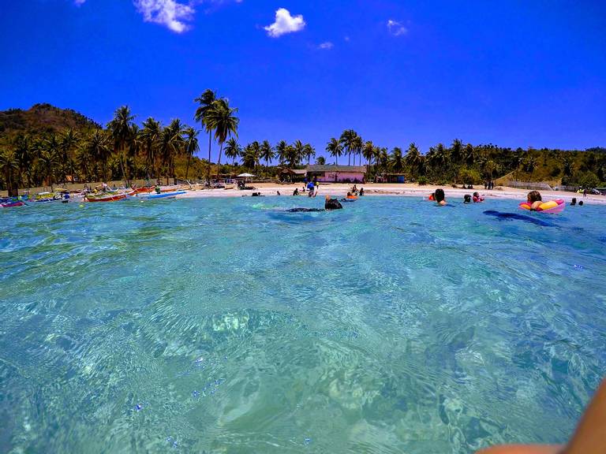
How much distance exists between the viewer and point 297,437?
2898 millimetres

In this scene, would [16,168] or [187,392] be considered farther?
[16,168]

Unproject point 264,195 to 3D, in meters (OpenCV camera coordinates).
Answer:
(-4.42, -3.69, 36.78)

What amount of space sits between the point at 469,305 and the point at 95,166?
74058 mm

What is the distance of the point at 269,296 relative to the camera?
6078 mm

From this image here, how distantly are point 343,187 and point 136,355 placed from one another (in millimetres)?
45861

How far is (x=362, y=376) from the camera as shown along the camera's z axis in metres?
3.73

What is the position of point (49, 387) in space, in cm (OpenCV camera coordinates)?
(-290, 184, 365)

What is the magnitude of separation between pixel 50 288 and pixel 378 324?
6.80m

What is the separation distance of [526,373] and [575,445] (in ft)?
12.6

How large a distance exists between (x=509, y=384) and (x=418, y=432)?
57.3 inches

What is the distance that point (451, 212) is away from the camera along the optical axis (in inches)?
849

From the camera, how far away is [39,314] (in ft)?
18.3

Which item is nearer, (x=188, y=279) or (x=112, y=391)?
(x=112, y=391)

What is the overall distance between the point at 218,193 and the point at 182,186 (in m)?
11.6

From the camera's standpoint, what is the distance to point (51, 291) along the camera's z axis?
21.8ft

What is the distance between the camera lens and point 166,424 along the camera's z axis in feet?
9.99

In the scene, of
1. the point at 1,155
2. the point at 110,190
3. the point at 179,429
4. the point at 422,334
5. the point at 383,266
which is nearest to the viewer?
the point at 179,429

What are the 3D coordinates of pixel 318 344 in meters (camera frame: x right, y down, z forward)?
(0.21, 1.61, 4.34)

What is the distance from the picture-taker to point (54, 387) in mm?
3650

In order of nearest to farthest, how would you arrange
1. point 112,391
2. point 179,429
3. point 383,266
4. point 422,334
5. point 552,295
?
point 179,429 < point 112,391 < point 422,334 < point 552,295 < point 383,266

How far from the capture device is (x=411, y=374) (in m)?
3.75

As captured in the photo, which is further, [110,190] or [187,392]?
[110,190]
